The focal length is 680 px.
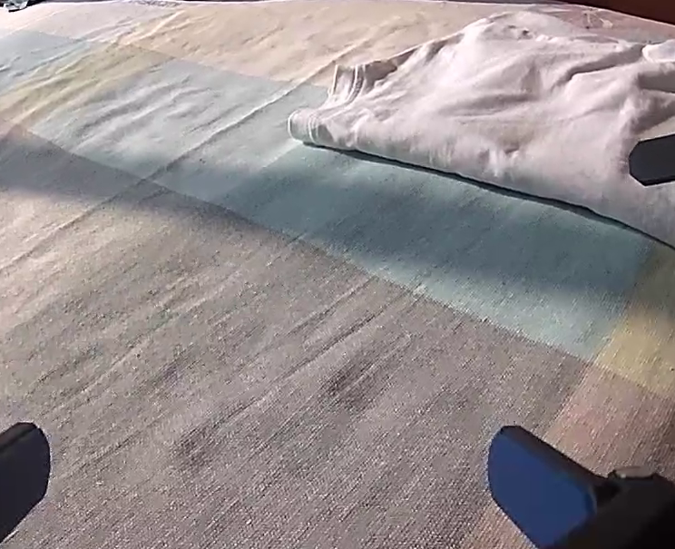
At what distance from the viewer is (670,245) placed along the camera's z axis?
0.328m

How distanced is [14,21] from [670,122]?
929mm

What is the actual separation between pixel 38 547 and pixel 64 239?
8.29 inches

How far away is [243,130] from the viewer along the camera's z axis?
475mm

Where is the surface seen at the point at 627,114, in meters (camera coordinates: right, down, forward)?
(0.184, -0.098, 0.386)

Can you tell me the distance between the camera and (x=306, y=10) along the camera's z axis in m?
0.703

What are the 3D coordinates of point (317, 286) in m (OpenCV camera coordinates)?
(-0.010, 0.006, 0.328)

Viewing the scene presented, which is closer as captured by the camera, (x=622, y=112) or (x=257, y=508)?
(x=257, y=508)

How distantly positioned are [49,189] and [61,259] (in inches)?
3.98

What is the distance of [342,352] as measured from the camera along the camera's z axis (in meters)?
0.291

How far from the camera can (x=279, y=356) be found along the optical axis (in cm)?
29.1

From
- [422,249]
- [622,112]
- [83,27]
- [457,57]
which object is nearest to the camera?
[422,249]

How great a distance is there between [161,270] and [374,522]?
0.186 metres

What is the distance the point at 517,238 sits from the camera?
0.344 meters

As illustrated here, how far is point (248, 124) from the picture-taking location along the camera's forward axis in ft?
1.584

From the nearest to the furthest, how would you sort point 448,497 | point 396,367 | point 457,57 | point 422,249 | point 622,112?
point 448,497 < point 396,367 < point 422,249 < point 622,112 < point 457,57

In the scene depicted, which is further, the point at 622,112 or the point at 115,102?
the point at 115,102

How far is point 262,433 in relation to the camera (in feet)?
0.845

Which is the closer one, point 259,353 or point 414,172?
point 259,353

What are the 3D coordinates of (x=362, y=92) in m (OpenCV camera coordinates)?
(0.020, -0.134, 0.481)

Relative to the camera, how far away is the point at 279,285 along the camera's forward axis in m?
0.330

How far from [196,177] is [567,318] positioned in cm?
25.0

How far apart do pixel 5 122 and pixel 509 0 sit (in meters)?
0.543
